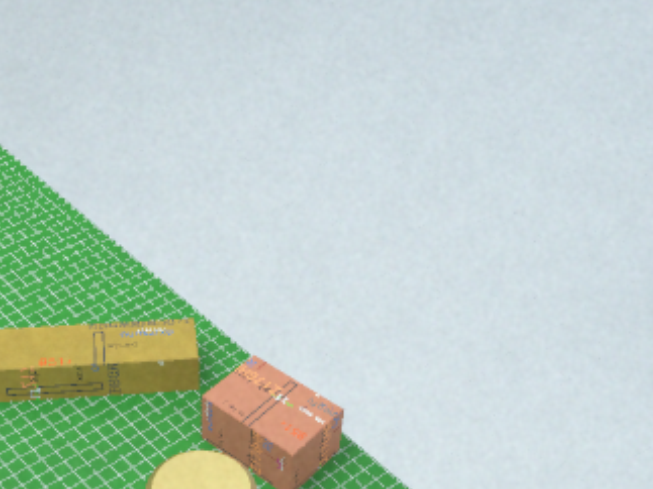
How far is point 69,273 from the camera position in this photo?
928 millimetres

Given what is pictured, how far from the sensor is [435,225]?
248.8 cm

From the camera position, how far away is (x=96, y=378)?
798mm

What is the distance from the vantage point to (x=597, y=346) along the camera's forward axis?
219.1 centimetres

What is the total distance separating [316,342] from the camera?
2.132 metres

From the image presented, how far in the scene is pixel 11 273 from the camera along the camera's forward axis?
92.2cm
